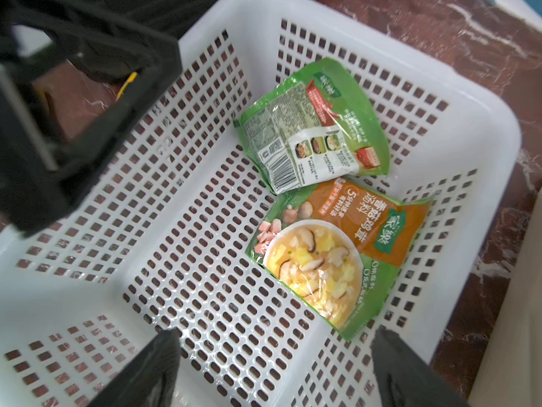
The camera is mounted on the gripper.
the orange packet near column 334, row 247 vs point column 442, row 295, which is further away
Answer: orange packet near column 334, row 247
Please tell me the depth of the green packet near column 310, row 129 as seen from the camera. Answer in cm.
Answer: 25.5
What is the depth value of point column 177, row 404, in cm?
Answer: 21.1
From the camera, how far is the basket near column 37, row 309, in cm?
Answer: 20.1
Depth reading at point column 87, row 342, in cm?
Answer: 21.0
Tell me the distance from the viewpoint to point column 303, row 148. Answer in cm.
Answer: 25.2
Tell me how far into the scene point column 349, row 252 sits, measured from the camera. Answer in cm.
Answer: 23.8
